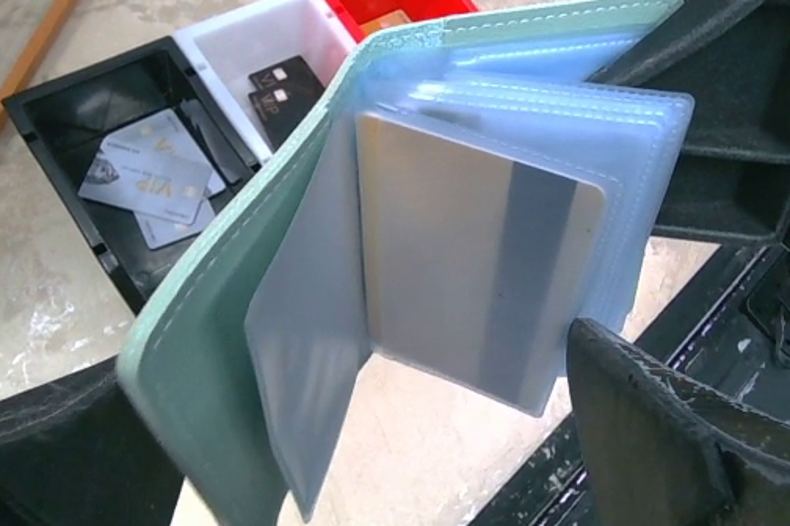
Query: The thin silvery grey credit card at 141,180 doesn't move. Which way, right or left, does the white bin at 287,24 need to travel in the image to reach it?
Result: left
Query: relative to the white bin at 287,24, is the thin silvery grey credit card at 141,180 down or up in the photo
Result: down
